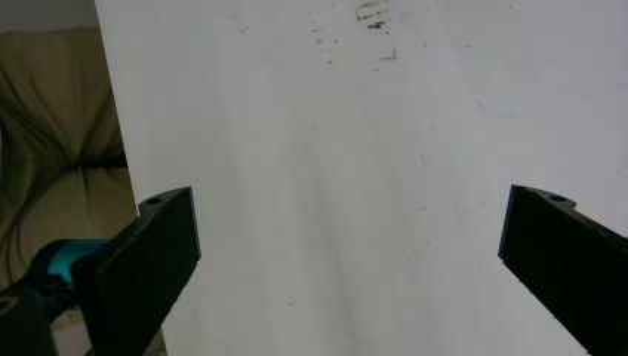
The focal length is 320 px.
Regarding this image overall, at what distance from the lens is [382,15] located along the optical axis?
0.964 ft

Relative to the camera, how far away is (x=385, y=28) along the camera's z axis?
0.957 feet

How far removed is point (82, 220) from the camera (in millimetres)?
370

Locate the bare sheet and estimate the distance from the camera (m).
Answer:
(296,149), 0.270 m

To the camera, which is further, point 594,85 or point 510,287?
point 594,85

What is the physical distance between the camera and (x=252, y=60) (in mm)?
283

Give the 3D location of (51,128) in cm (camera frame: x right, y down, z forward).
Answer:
(-33.4, -6.2, 40.6)

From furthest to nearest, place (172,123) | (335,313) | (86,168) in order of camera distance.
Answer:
(86,168)
(172,123)
(335,313)

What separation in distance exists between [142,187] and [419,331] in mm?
248

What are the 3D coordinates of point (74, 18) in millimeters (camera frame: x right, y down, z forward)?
(-744, -495, 995)

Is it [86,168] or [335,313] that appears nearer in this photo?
[335,313]

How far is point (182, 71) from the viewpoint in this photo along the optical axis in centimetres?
27.9

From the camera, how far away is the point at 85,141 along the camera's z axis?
17.16 inches

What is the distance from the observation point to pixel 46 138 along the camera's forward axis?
1.320 ft

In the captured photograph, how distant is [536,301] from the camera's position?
25.4cm

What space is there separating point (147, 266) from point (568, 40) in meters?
0.381

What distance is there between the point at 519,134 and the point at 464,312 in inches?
6.21

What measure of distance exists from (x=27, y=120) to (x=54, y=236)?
14.8 cm
